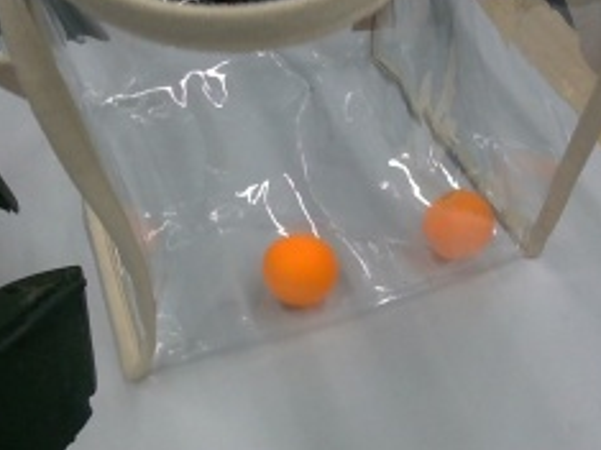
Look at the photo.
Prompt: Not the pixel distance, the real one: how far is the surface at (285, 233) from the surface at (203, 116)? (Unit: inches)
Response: Looks like 4.4 inches.

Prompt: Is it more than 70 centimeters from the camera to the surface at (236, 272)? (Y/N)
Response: N

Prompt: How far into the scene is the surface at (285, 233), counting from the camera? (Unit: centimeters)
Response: 33.4 centimeters or so.

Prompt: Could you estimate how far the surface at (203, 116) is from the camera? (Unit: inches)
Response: That's 15.2 inches.

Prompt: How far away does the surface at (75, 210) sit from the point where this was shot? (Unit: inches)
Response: It's roughly 13.3 inches from the lens.

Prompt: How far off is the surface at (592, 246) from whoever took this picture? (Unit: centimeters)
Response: Somewhere near 34.1 centimeters.

